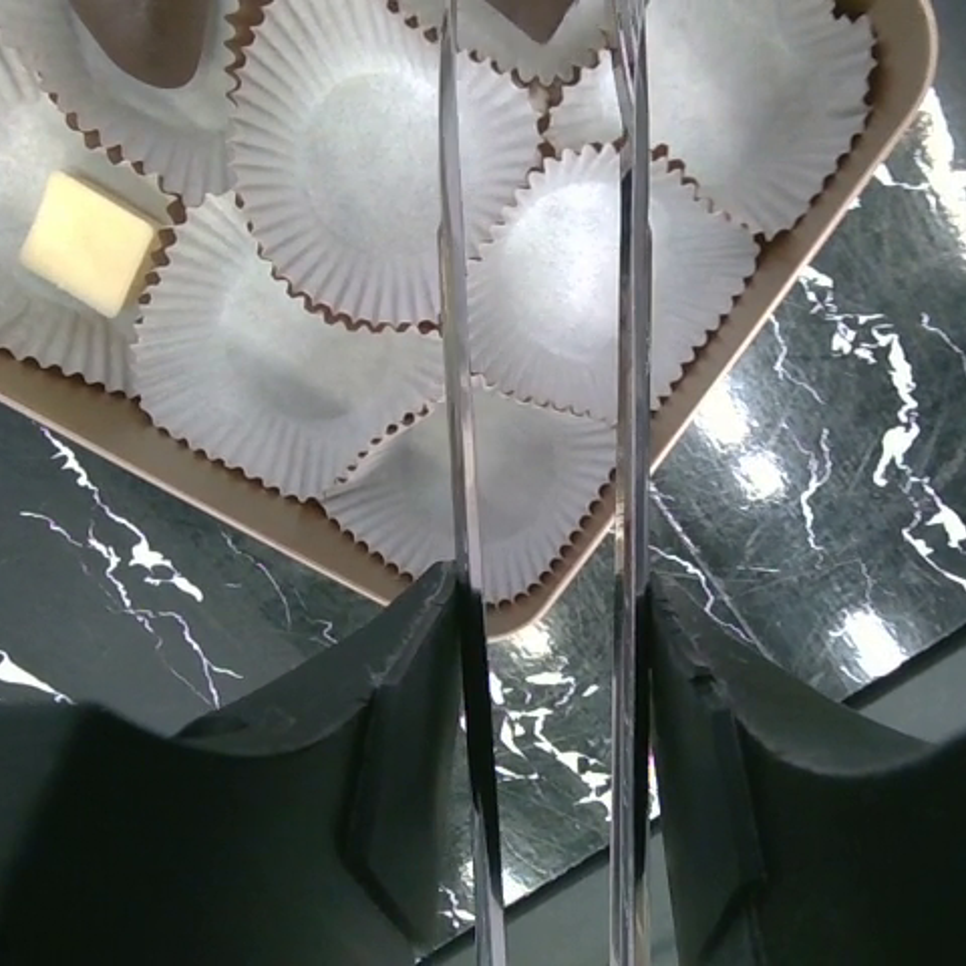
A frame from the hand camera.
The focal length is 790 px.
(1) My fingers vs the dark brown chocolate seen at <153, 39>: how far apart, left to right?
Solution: Relative to the jaws, the side-to-side position of the dark brown chocolate seen at <153, 39> is 0.097 m left.
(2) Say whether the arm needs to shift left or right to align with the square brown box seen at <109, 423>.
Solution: To bring the tool in line with the square brown box seen at <109, 423>, nudge it left.
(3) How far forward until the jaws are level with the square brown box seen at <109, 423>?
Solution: Depth-wise, along the approach, the square brown box seen at <109, 423> lies in front of the fingers by 0.057 m.
